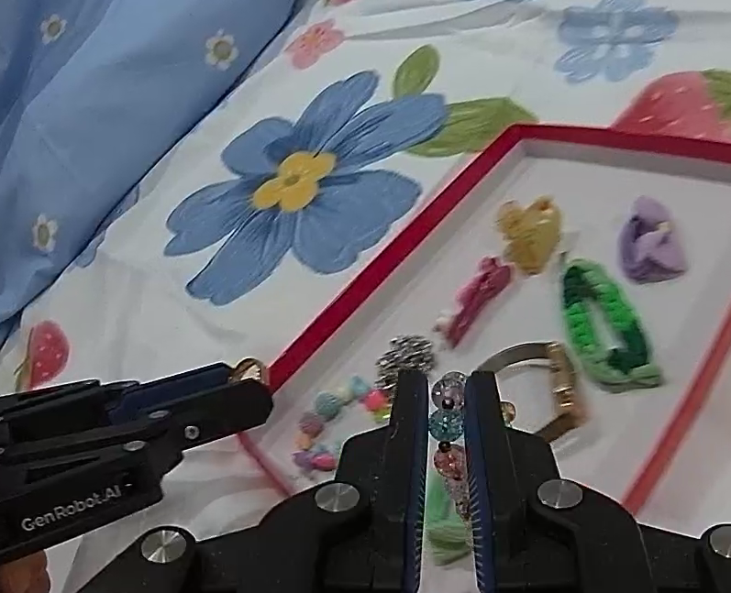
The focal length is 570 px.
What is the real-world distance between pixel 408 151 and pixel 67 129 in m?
0.446

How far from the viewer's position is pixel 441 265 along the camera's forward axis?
358 millimetres

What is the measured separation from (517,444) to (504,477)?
0.037ft

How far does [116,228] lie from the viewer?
59.9cm

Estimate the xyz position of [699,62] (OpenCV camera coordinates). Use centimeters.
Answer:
(24.3, -17.0, 33.7)

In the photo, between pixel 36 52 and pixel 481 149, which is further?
pixel 36 52

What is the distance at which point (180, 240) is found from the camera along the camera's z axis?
0.527 meters

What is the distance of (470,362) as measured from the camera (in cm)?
29.6

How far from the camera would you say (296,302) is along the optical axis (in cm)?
39.0

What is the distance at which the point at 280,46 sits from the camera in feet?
2.247

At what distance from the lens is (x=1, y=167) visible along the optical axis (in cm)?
62.7

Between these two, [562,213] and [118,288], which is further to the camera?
[118,288]

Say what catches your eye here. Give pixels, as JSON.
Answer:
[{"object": "beaded bracelet", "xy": [448, 442]}, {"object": "gold ring", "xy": [249, 368]}]

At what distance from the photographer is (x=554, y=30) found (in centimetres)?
44.5

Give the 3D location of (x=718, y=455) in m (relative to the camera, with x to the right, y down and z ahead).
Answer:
(0.142, 0.070, 0.193)

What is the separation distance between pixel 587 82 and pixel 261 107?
0.368 m

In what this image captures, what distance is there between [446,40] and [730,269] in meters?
0.382

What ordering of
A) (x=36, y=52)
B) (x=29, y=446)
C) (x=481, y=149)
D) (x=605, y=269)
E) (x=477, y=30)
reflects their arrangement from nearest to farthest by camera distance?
1. (x=29, y=446)
2. (x=605, y=269)
3. (x=481, y=149)
4. (x=477, y=30)
5. (x=36, y=52)
